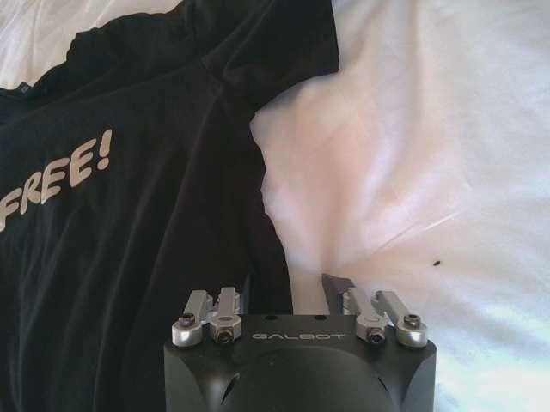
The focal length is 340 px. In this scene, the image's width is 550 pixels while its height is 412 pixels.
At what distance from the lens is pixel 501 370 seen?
0.512 feet

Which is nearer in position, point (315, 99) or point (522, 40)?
point (522, 40)

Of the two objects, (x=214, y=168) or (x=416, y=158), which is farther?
(x=214, y=168)

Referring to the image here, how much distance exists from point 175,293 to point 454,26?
0.263 m

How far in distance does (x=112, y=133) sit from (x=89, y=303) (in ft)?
0.598

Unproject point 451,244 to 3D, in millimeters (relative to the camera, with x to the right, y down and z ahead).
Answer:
(98, 19, 182)

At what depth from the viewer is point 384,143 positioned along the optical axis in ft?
0.729

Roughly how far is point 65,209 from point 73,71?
19.6cm

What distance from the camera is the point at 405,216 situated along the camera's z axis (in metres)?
0.199

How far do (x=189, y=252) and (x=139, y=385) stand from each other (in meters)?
0.095

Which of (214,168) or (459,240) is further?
(214,168)

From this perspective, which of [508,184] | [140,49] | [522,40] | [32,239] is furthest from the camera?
[140,49]

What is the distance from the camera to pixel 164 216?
0.279m

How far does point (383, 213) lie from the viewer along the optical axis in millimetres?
206

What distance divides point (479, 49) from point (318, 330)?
0.666 feet

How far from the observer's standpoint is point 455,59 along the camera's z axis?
216mm

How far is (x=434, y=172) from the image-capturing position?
0.199 meters

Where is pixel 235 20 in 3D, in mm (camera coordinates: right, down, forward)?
(-37, -195, 344)

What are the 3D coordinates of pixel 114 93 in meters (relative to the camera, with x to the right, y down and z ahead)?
(-0.181, -0.134, 0.386)

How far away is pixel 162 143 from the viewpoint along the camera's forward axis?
1.039 ft

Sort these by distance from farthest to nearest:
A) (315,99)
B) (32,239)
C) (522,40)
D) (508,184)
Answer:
(32,239), (315,99), (522,40), (508,184)

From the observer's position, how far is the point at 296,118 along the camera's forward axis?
26.6cm

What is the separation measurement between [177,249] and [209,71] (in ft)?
0.599
